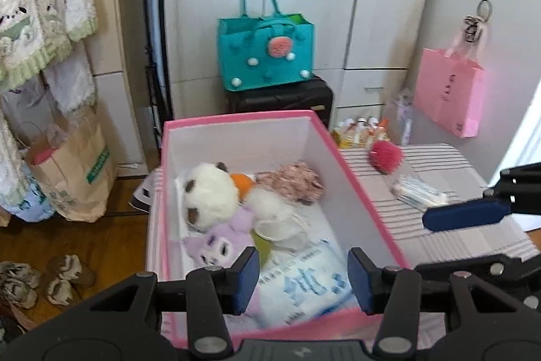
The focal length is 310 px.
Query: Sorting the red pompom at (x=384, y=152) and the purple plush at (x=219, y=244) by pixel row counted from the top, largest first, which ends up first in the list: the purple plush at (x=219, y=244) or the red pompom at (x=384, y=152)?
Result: the purple plush
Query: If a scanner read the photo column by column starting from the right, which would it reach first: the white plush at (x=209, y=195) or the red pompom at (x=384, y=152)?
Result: the red pompom
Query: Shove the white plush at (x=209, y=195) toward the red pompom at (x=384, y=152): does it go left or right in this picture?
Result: right
